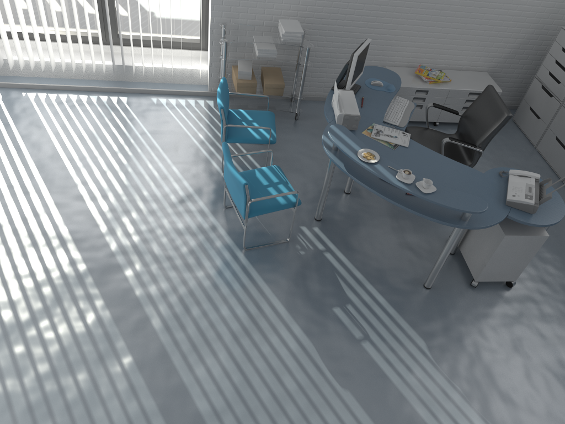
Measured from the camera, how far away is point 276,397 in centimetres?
304

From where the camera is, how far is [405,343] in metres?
3.44

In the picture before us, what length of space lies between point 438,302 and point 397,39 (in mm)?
2950

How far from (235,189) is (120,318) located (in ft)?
3.92

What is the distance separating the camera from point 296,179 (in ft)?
15.0

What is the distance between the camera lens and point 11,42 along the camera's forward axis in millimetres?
5228

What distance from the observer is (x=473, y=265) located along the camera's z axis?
387 centimetres

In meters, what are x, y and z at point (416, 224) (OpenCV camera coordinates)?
(1.19, 0.11, 4.33)

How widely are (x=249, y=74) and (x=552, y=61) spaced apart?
324 centimetres

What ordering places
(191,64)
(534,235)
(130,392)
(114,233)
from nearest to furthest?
(130,392) < (534,235) < (114,233) < (191,64)

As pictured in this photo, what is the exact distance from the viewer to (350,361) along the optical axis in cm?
328

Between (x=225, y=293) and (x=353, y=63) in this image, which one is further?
(x=353, y=63)

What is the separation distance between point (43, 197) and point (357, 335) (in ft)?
8.94

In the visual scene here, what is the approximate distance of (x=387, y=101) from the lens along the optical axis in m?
4.31

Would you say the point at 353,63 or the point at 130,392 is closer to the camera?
the point at 130,392

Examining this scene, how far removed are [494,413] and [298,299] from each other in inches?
58.0

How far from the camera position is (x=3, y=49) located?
5163 mm

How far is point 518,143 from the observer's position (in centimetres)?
551

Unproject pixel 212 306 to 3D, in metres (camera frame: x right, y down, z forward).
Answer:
(-0.50, 0.67, 3.45)

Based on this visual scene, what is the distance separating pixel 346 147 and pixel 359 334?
133cm

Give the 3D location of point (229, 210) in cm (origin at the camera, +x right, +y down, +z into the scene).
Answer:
(-45, -2, 416)

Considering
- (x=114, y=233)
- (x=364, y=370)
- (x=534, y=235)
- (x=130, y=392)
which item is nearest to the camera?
(x=130, y=392)

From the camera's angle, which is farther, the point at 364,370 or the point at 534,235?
the point at 534,235
